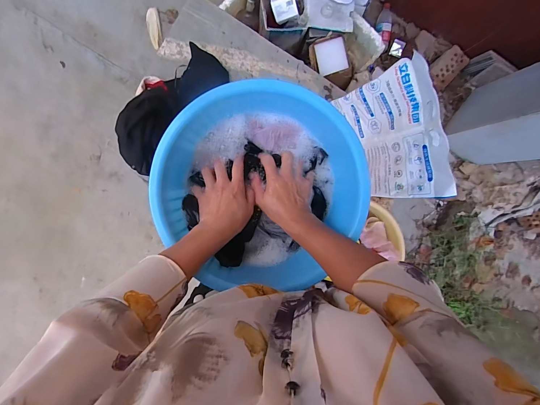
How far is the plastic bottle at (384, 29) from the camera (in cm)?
137.1
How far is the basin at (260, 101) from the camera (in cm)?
49.4
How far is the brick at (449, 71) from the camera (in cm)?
138.5
